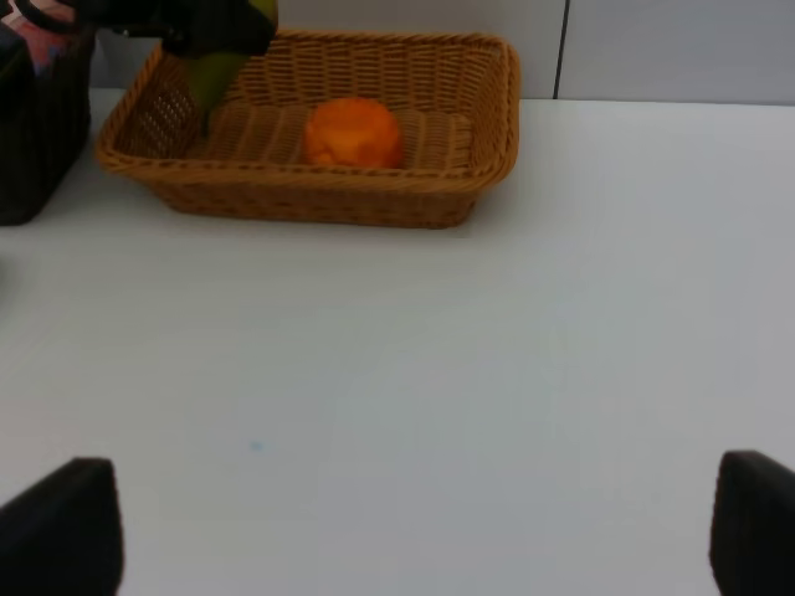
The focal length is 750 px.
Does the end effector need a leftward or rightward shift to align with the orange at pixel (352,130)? left
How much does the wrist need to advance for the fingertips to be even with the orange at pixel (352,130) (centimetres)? 44.0
